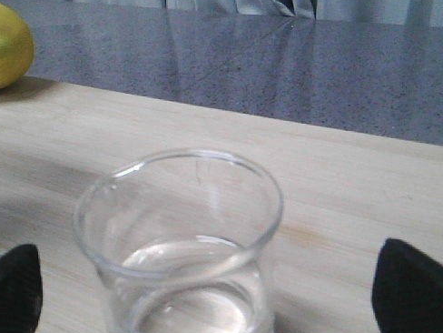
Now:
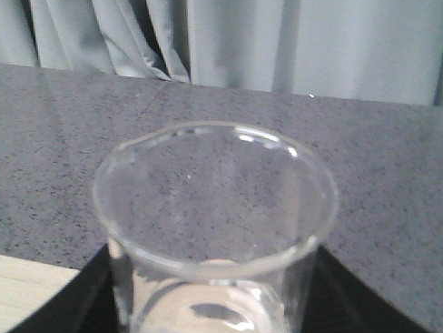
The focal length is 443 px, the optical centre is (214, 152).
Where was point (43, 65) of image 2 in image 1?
[168, 7]
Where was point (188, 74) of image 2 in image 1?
[313, 8]
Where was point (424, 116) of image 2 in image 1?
out of view
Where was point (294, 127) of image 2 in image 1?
[435, 47]
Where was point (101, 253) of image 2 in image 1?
on the gripper
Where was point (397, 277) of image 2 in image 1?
out of view
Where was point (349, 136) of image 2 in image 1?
out of view
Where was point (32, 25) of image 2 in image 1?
out of view
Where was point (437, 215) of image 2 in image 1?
out of view
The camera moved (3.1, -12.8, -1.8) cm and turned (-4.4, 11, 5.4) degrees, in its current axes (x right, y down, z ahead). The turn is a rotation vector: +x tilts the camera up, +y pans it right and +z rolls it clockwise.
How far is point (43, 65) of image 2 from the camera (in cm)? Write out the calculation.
Same point in image 1: (168, 7)
Lens distortion: small
Without the rotation = (168, 7) rotated by (4.4, -11, -5.4) degrees = (60, -29)
Disparity in y = -29 - 65 = -94 px
Pixels from centre = -29 - 152 = -181 px
Depth = (focal length × move down - pixels from centre × move ahead) / disparity = (443 × (-12.8) - (-181) × (-1.8)) / (-94) = (-5670.4 - 325.8) / (-94) = -5996.2 / (-94) = 63.8 cm
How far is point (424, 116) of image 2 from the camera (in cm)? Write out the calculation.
Same point in image 1: out of view, so can't triangulate
Depth ≈ 49.3 cm
